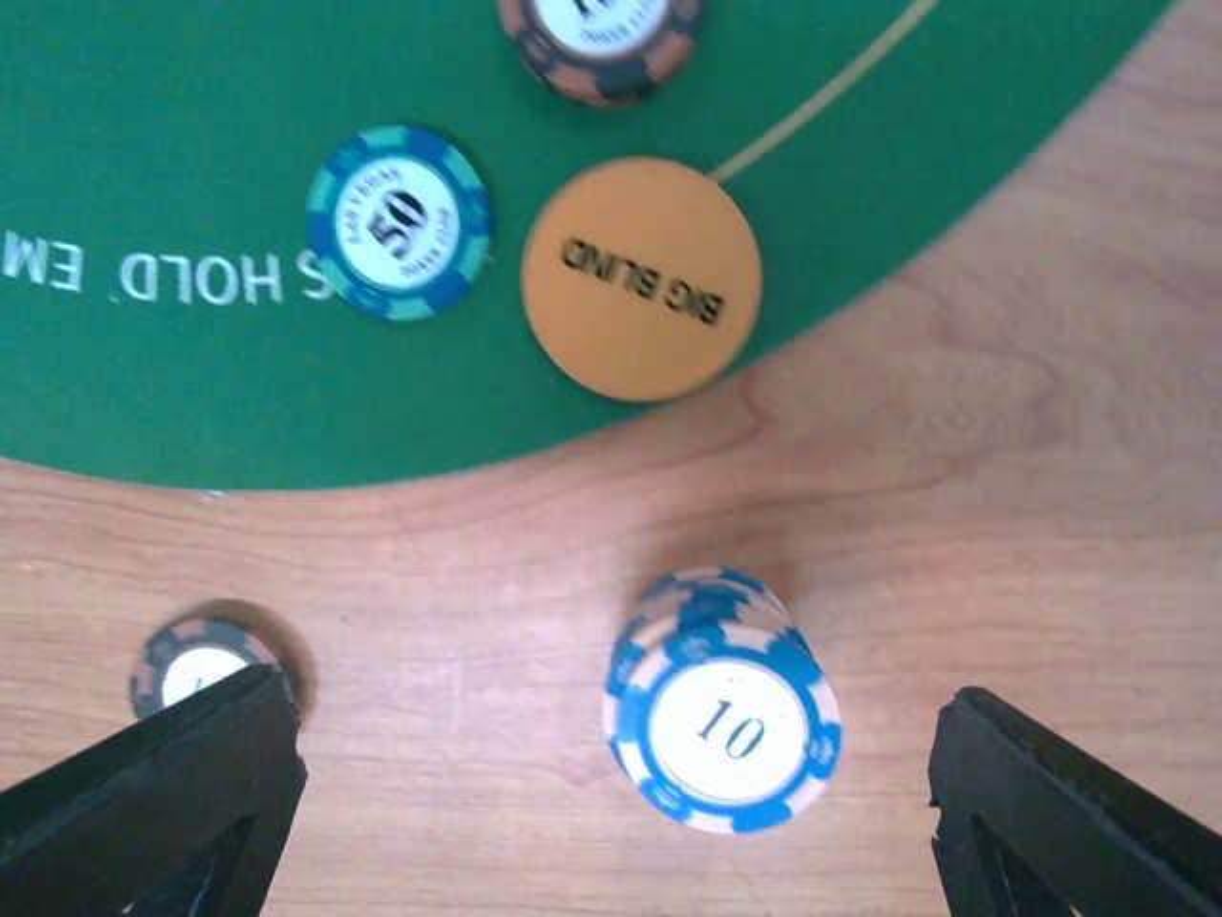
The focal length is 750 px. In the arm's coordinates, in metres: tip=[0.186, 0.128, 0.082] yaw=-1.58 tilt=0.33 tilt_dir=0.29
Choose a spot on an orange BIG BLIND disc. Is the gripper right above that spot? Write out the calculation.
Orange BIG BLIND disc: at (644, 277)
Spot straight below the gripper: (647, 603)
Offset right in the image: about -0.003 m
Offset up in the image: about 0.062 m
Image right, in the arm's axes = (cos(yaw), sin(yaw)) = (cos(-1.58), sin(-1.58)) = (-0.009, -1.000)
Image up, in the arm's axes = (-sin(yaw), cos(yaw)) = (1.000, -0.009)
Move = offset right * image right + offset up * image up = -0.003 * (-0.009, -1.000) + 0.062 * (1.000, -0.009) = (0.062, 0.002) m
Goal = tip + move = (0.186, 0.128) + (0.062, 0.002) = (0.248, 0.130) m
Distance to move = sqrt(0.062^2 + 0.002^2) = 0.062 m
Lined up (within 0.02 m)? 0.062 >= 0.02, so no
